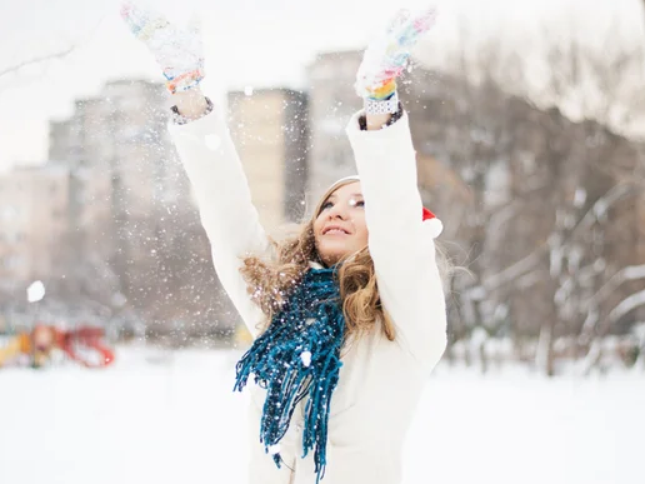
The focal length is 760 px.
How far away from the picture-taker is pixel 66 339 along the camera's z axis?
18.2 meters

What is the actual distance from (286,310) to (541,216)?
1907 cm

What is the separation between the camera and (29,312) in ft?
88.2

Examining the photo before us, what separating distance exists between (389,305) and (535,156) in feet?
63.1

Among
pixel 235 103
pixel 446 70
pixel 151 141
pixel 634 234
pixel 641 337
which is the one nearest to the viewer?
pixel 151 141

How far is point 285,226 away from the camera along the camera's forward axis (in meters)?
2.24

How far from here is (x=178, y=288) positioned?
3.88 meters

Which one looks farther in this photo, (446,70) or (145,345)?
(145,345)

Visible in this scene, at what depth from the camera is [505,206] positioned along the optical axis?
65.6 ft

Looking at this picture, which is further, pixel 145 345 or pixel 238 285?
pixel 145 345

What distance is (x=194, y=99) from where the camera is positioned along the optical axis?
1.91 meters

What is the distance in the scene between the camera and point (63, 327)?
2071 centimetres

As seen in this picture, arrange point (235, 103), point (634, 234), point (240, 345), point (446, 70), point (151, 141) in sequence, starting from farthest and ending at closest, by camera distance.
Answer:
1. point (634, 234)
2. point (446, 70)
3. point (240, 345)
4. point (235, 103)
5. point (151, 141)

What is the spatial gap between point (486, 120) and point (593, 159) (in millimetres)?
2750

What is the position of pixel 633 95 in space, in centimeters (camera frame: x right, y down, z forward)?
(710, -334, 1738)

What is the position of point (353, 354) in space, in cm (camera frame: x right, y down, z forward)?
(7, 27, 185)

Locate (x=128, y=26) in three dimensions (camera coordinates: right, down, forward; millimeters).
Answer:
(-468, -518, 1844)

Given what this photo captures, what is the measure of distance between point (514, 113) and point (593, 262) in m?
4.22

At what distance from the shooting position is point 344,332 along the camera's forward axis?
1.86 meters

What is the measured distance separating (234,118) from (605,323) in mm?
15467

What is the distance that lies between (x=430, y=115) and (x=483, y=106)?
1.49 m

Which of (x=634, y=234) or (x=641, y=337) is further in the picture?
(x=634, y=234)

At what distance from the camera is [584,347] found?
691 inches
